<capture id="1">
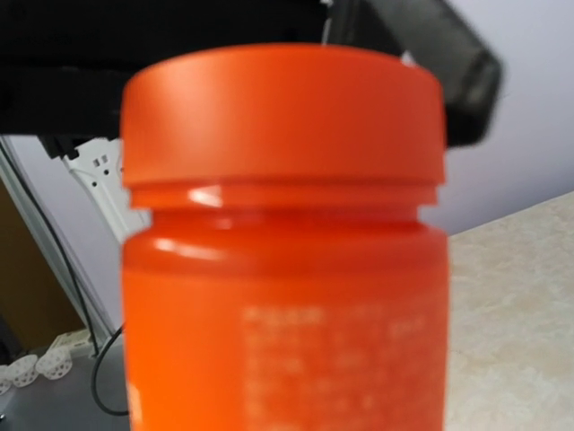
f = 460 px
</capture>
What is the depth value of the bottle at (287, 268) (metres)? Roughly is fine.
0.05
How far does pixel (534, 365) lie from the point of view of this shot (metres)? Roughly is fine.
0.42
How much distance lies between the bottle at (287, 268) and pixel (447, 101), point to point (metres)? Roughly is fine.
0.04
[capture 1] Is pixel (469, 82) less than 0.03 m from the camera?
no
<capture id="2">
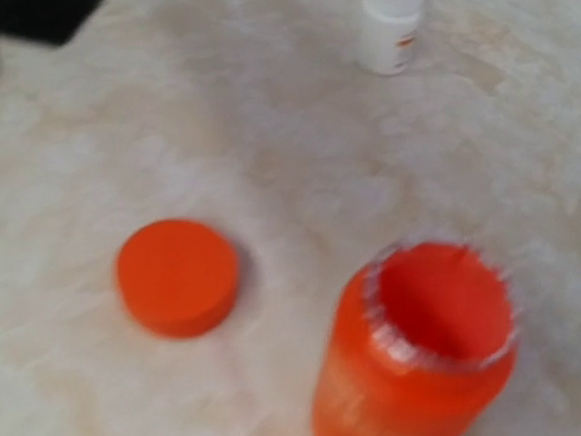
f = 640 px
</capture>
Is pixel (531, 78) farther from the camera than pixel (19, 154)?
yes
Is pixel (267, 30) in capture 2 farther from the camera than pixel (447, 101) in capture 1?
yes
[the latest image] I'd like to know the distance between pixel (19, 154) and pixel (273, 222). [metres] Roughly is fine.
0.14
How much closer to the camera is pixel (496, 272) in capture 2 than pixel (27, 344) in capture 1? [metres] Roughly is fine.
1.31
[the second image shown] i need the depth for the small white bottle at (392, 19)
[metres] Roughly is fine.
0.34
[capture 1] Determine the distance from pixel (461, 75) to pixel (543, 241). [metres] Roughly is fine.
0.63
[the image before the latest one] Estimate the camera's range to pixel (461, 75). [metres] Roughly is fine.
0.07
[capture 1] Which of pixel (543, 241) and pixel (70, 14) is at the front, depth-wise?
pixel (70, 14)
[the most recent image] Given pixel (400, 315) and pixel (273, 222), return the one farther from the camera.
pixel (273, 222)
